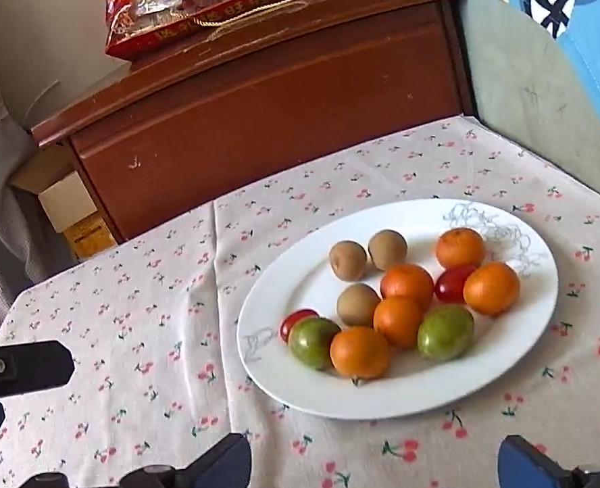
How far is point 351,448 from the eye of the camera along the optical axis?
23.1 centimetres

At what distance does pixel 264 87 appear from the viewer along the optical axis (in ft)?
1.69

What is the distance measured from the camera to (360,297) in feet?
0.94

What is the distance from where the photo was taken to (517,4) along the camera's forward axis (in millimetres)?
340

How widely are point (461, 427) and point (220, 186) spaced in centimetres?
41.4

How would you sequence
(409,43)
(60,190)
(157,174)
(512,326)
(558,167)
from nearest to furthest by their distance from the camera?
1. (512,326)
2. (558,167)
3. (409,43)
4. (157,174)
5. (60,190)

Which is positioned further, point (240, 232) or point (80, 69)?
point (80, 69)

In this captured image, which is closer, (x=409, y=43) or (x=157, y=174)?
(x=409, y=43)

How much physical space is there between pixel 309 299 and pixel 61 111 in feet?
1.21

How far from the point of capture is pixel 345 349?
252 mm

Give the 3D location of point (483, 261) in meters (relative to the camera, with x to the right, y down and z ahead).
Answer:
(0.113, 0.009, 0.298)

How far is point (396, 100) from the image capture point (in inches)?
20.97

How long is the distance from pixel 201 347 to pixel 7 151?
0.59m

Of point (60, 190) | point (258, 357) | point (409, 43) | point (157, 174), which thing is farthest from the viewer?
point (60, 190)

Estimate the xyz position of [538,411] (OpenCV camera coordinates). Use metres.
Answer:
(0.111, 0.077, 0.208)

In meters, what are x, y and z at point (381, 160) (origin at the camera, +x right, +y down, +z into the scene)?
(0.079, -0.084, 0.493)

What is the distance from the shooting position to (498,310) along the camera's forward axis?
0.834 ft

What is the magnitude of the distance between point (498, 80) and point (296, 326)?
13.23 inches

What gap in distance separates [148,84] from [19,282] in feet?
1.22

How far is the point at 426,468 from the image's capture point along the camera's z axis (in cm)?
20.7

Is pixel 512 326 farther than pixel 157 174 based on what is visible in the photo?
No

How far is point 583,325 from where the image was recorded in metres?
0.24
